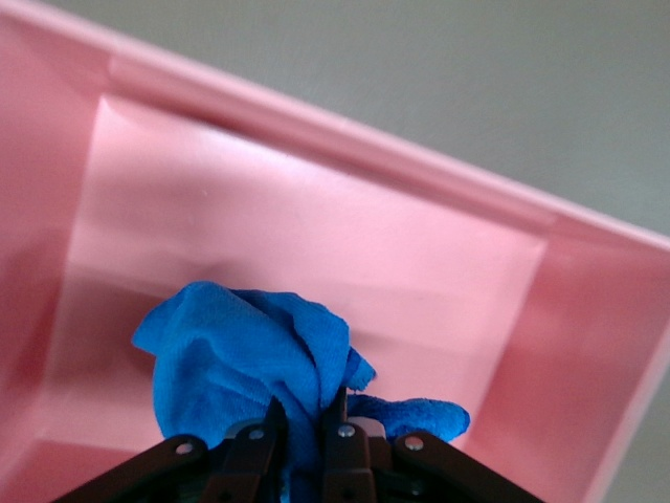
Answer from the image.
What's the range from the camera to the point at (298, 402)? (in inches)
Roughly 5.0 in
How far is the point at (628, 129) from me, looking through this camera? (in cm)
Roughly 28.6 cm
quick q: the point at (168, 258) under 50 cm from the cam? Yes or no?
Yes
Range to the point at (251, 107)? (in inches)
Roughly 7.3 in
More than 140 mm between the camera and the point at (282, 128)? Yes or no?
Yes
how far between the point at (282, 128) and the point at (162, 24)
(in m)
Roughly 0.084 m
